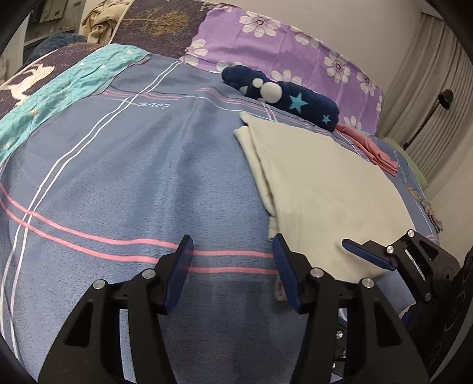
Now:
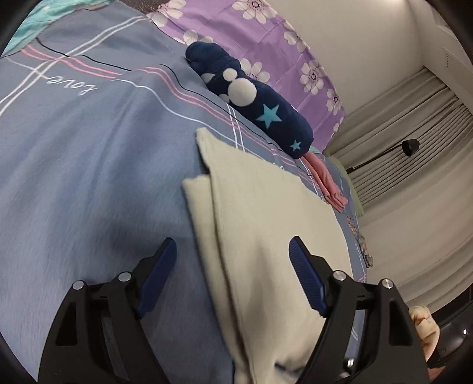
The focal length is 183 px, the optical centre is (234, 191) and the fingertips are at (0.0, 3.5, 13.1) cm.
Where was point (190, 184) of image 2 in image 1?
[237, 130]
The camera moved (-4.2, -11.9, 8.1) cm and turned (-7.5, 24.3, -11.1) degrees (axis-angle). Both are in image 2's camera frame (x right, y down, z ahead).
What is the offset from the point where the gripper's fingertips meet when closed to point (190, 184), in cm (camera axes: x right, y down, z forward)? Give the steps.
Same point in image 1: (237, 130)
Lens distortion: small
With the camera's turn undone = (237, 130) rotated by (7.5, -24.3, 11.1) degrees = (170, 90)
Shift in y = 90 - 184 = -94 px
Pixels from centre = 90 - 191 = -101 px
Depth = (focal length * move down - pixels from centre * move ahead) / shift = (183 * (-11.9) - (-101) * 8.1) / (-94) = (-2177.7 - (-818.1)) / (-94) = -1359.6 / (-94) = 14.5 cm
Right of the camera = (x - centre x) * depth / focal length = (190 - 234) * 14.5 / 183 = -3.5 cm
Down from the camera = (y - centre y) * depth / focal length = (184 - 191) * 14.5 / 183 = -0.6 cm
Offset = (right, down, depth) - fingertips = (-3.5, -0.6, 14.5) - (0.0, 3.5, 13.1) = (-3.5, -4.1, 1.4) cm
Is that point where the fingertips would close? no
